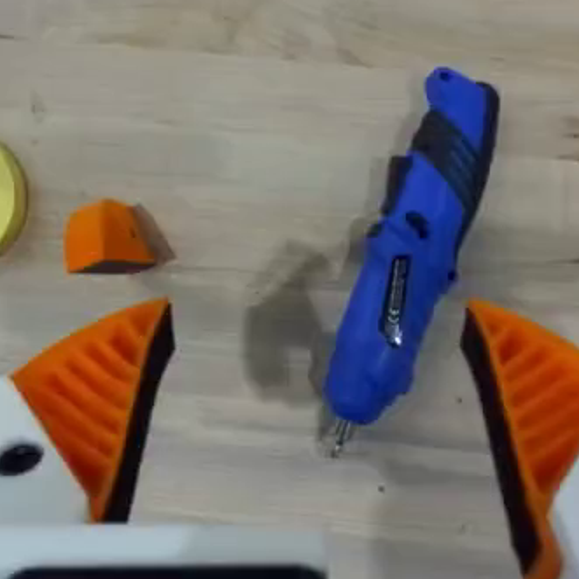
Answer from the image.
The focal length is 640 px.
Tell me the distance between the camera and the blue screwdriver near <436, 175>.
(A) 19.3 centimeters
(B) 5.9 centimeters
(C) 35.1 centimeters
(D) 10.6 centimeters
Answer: (C) 35.1 centimeters
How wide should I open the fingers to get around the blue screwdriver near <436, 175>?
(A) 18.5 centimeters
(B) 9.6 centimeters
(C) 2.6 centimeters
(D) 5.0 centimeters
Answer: (D) 5.0 centimeters
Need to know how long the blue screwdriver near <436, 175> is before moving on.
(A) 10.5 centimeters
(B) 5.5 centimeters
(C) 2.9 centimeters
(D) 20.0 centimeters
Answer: (D) 20.0 centimeters
